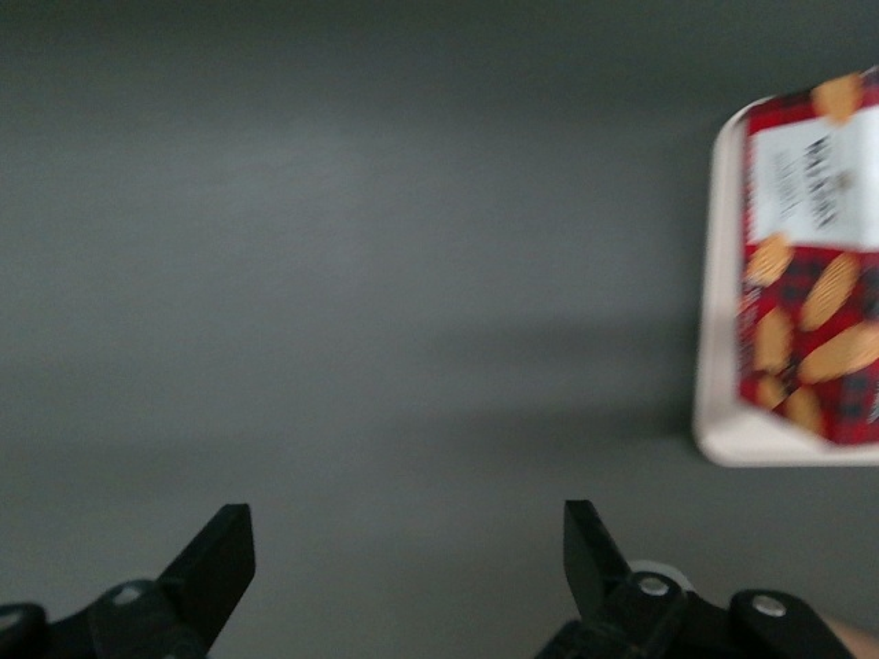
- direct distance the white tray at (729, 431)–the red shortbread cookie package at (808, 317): 12.2 centimetres
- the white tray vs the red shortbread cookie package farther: The white tray
